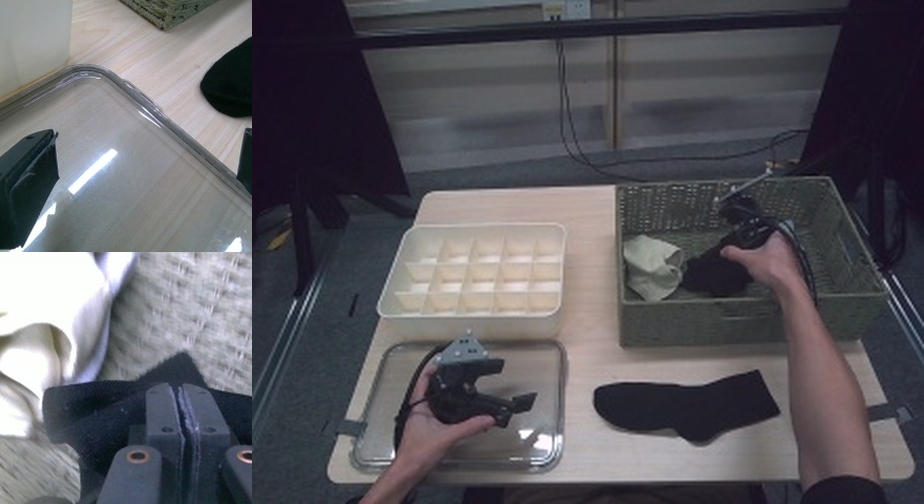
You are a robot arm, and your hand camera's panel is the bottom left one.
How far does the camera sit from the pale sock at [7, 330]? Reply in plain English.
11.9 cm.

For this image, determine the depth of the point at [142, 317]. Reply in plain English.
17.1 cm from the camera.

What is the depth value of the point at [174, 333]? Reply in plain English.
Maybe 16.4 cm.

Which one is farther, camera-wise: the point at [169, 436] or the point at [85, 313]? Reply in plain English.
The more distant is the point at [85, 313].

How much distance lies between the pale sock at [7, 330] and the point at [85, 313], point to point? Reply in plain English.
I'd say 3.1 cm.

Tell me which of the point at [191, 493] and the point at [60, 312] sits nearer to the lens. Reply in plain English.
The nearer one is the point at [191, 493].

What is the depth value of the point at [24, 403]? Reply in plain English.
Around 13.4 cm.

